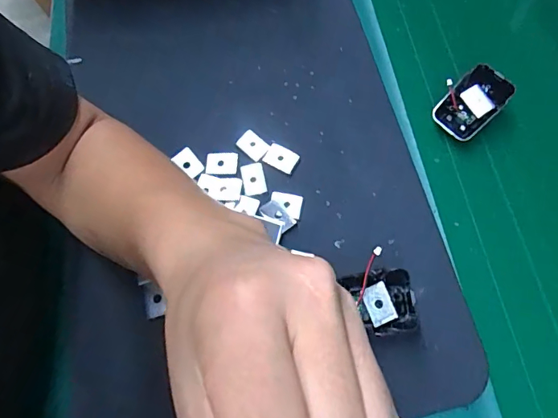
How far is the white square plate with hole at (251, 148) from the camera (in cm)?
41.1
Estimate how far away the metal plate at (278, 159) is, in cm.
40.4
